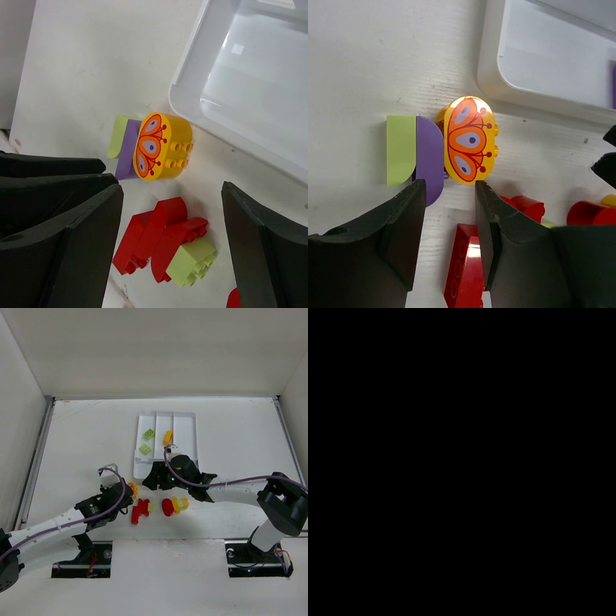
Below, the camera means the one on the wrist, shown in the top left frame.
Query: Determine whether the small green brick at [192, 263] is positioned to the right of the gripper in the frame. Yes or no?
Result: Yes.
